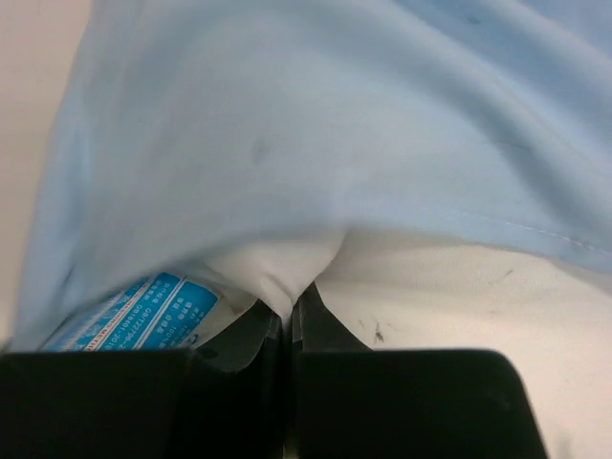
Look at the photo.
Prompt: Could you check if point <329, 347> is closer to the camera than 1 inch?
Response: no

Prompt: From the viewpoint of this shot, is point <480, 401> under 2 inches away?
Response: yes

